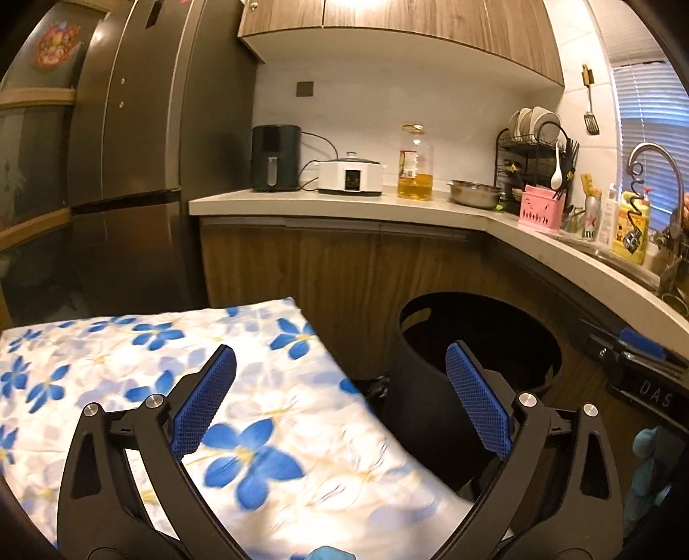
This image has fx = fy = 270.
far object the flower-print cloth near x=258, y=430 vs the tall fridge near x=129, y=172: the tall fridge
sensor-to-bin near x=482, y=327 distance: 374 mm
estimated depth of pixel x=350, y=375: 1010 mm
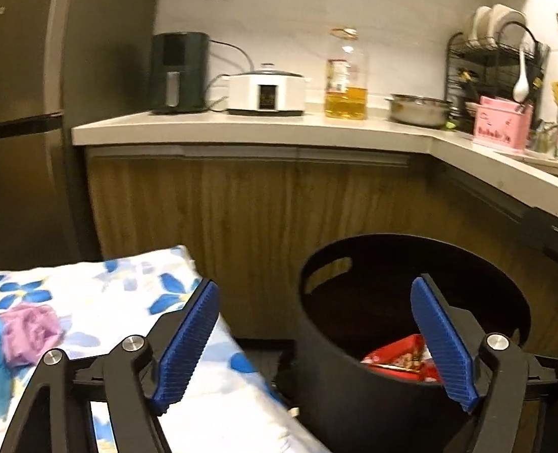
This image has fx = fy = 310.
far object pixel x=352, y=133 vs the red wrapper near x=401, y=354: pixel x=352, y=133
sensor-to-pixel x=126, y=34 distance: 848 mm
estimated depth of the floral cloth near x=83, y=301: 325 mm
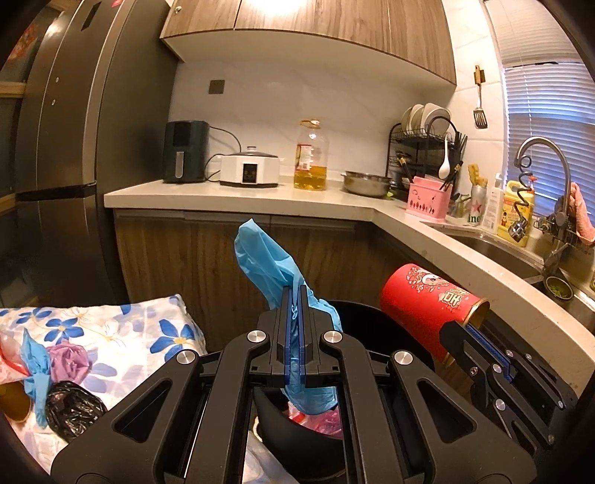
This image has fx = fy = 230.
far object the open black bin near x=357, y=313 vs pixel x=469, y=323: the open black bin near x=357, y=313
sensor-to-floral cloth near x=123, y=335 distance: 277 mm
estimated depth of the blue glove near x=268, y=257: 112 mm
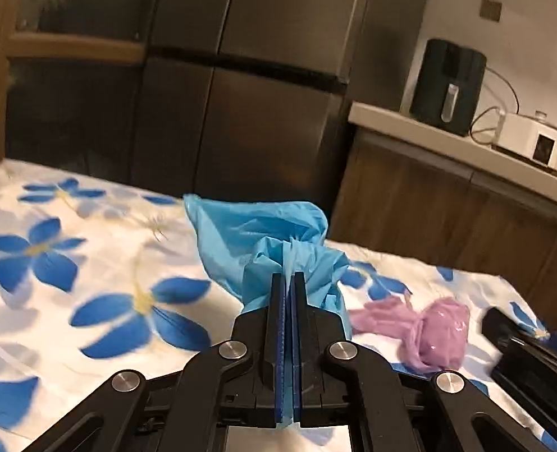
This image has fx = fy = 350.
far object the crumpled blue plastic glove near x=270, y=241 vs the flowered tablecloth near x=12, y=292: the flowered tablecloth
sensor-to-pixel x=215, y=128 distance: 893 mm
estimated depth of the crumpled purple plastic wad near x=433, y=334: 226 mm
